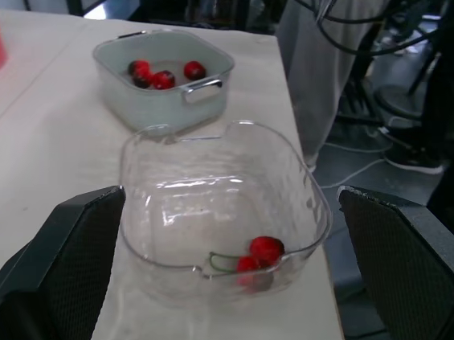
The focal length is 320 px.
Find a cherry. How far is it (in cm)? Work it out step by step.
Position in the image: (195, 71)
Edges: (184, 70), (206, 70)
Span in the image = 206 - 184 = 22 px
True span ≈ 3.1 cm
Distance = focal length · true span / span in the image = 320 · 3.1 / 22 = 45.1 cm
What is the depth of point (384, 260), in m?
0.076
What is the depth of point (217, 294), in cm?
25.4
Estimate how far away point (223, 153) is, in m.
0.374
